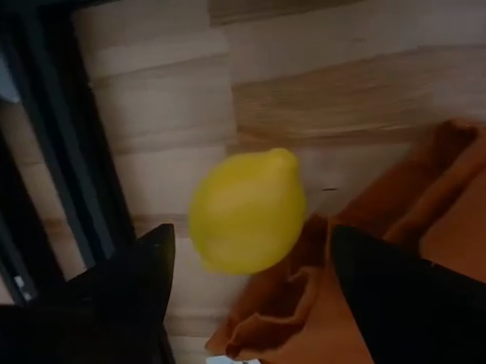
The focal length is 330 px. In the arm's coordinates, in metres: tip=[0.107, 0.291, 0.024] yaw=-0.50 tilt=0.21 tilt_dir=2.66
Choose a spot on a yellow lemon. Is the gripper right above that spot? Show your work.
Yellow lemon: at (246, 210)
Spot straight below the gripper: (258, 231)
Gap right in the image ≈ -0.004 m
Gap up in the image ≈ 0.008 m
Image right, in the arm's axes = (cos(yaw), sin(yaw)) = (cos(-0.50), sin(-0.50)) = (0.878, -0.479)
Image up, in the arm's axes = (-sin(yaw), cos(yaw)) = (0.479, 0.878)
Move = gap right · image right + gap up · image up = -0.004 · (0.878, -0.479) + 0.008 · (0.479, 0.878) = (0.000, 0.009) m
Target = tip + move = (0.107, 0.291) + (0.000, 0.009) = (0.107, 0.300) m
Distance to move = √(0.000² + 0.009²) = 0.009 m
Lined up (within 0.02 m)? 0.009 < 0.02, so yes
